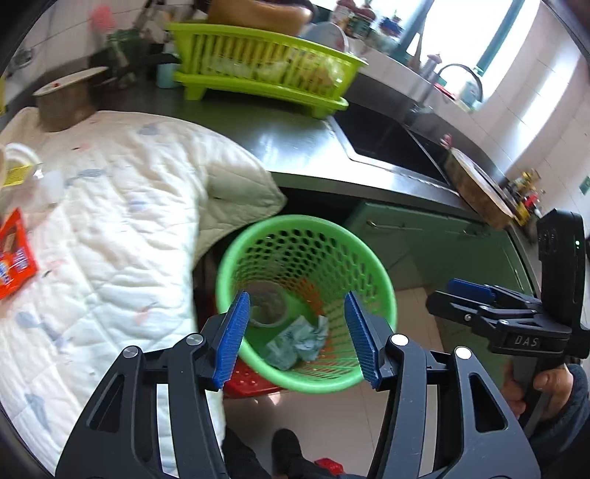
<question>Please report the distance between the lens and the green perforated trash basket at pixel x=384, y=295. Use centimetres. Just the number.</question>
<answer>34.8</answer>
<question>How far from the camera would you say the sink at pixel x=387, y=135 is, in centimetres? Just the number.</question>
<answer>82.3</answer>
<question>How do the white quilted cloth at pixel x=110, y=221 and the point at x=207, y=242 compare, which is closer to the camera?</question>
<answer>white quilted cloth at pixel x=110, y=221</answer>
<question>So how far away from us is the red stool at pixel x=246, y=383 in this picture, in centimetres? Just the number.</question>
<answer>40.7</answer>
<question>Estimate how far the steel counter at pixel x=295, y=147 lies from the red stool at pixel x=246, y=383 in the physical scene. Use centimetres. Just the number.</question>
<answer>48.2</answer>
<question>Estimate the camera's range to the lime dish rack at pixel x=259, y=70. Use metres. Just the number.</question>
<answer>0.366</answer>
